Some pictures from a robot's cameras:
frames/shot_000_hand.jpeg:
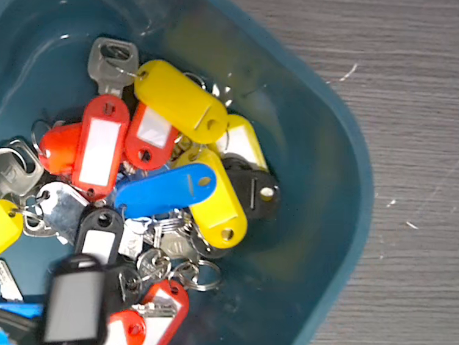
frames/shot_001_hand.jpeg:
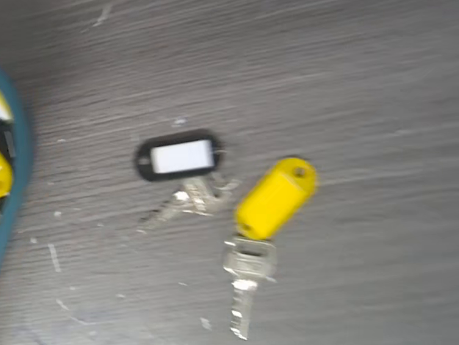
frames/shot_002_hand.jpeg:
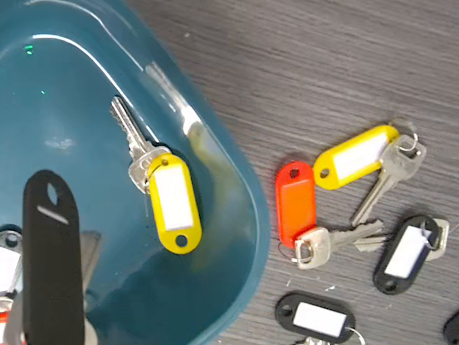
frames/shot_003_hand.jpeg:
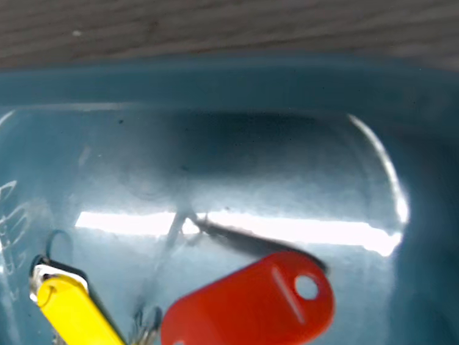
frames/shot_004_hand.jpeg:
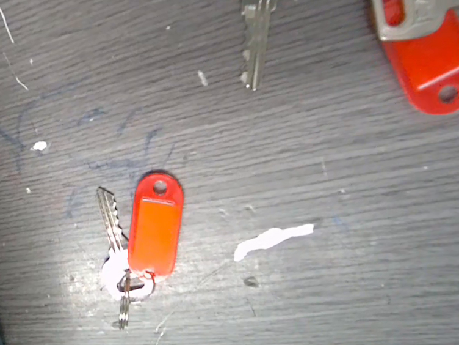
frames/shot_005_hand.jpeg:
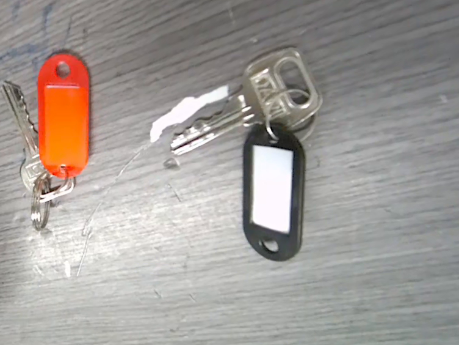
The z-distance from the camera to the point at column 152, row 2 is 15 centimetres.
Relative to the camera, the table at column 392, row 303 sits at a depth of 19 centimetres.
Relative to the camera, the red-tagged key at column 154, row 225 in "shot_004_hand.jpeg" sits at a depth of 19 centimetres.
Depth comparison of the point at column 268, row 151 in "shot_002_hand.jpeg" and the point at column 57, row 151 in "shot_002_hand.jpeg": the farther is the point at column 268, row 151 in "shot_002_hand.jpeg".
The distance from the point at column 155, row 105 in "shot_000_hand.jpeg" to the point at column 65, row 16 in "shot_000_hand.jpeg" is 6 centimetres.
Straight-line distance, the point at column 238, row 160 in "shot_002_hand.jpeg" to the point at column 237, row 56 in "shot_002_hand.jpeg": 8 centimetres.
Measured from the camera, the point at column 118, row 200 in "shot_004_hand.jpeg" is 19 centimetres away.
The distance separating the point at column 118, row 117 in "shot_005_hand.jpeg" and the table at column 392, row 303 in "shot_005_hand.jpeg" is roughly 12 centimetres.
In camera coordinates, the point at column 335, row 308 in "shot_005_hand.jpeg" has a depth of 19 centimetres.
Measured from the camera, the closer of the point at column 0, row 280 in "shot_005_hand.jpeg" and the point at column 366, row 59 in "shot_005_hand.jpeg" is the point at column 366, row 59 in "shot_005_hand.jpeg".
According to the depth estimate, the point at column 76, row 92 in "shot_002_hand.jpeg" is 20 centimetres from the camera.
